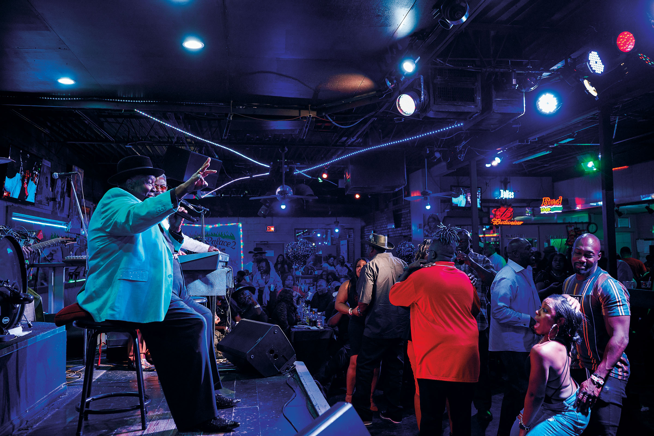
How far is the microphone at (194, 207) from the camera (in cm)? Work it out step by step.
Opposite edges: (180, 200), (208, 211)
Physical size across the view: about 25.0 cm
Size in pixels = sqrt((208 - 180)^2 + (211 - 200)^2) = 30 px
Focal length: about 380 px
Distance from the camera = focal length * physical size / size in pixels = 380 * 25.0 / 30 = 316.7 cm
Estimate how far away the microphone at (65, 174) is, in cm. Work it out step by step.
Opposite edges: (51, 175), (77, 174)
Physical size across the view: about 22.2 cm
Size in pixels = sqrt((77 - 51)^2 + (175 - 174)^2) = 26 px
Distance from the camera = focal length * physical size / size in pixels = 380 * 22.2 / 26 = 324.5 cm
